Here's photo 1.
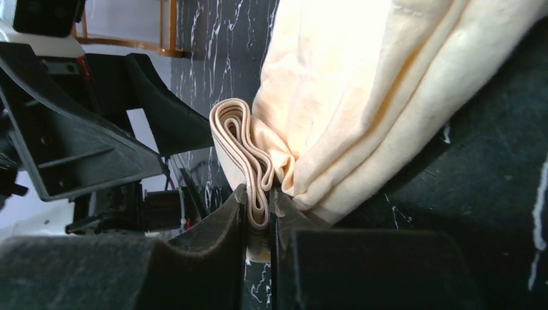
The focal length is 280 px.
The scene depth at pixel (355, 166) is 9.6cm.
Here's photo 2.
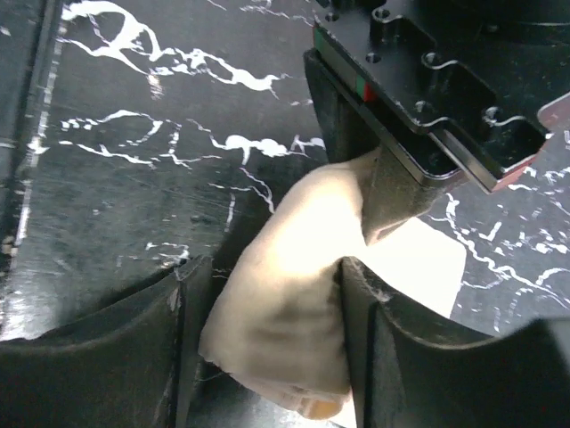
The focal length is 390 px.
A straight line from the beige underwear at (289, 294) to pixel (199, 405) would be 5.7cm long.
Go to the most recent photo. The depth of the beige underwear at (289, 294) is 12.8cm.
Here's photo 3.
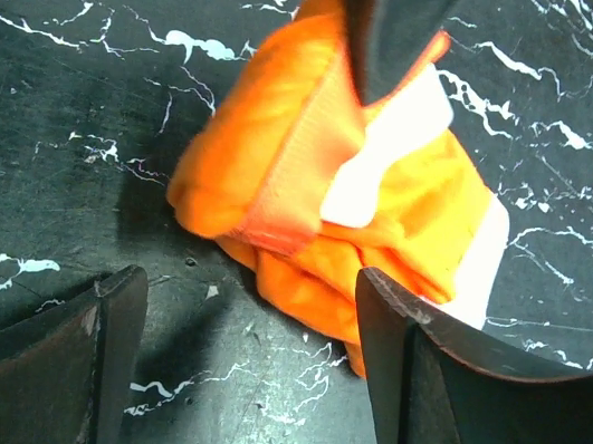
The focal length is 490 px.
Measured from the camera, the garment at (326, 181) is 14.1cm away.
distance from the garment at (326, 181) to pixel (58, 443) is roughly 9.2cm
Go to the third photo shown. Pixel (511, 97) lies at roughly 30.2cm from the camera.
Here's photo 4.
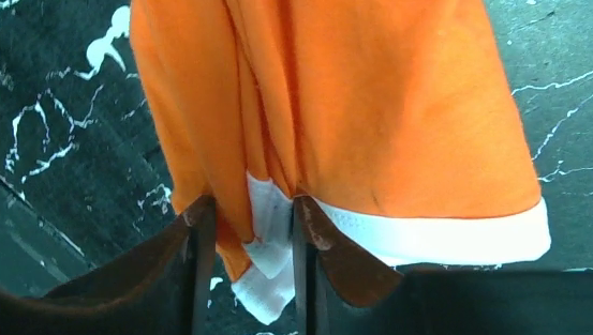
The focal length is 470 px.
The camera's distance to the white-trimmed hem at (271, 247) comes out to 15.5cm.
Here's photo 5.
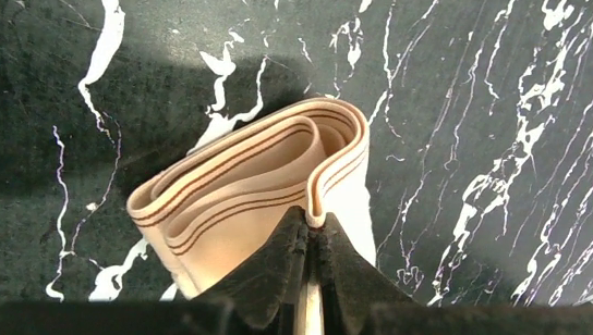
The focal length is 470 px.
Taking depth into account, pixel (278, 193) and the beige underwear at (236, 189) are 1.4cm apart.
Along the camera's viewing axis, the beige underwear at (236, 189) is 15.7cm out.
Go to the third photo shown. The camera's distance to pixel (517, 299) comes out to 26.6cm.
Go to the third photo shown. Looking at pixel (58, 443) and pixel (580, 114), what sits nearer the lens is pixel (58, 443).
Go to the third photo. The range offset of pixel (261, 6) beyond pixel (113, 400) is 9.9cm.
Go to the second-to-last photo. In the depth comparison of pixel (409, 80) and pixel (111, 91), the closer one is pixel (409, 80).
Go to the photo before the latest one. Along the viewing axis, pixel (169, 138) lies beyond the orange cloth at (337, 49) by 2.1cm.
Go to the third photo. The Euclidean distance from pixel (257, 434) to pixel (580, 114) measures 30.8cm.
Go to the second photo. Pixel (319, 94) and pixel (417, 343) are 9.6cm apart.
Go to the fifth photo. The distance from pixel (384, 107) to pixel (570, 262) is 38.6cm.
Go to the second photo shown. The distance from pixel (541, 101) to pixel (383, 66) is 3.7cm.
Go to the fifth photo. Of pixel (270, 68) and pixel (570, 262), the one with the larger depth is pixel (570, 262).
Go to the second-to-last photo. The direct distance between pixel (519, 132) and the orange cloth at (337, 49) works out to 5.9cm.
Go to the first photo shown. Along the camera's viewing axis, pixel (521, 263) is 6.5cm out.
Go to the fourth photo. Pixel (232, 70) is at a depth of 13.3cm.
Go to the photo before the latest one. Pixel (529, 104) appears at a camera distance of 13.9cm.
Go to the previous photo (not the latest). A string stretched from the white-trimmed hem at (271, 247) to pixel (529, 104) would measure 9.0cm.
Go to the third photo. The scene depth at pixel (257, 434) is 17.4cm.
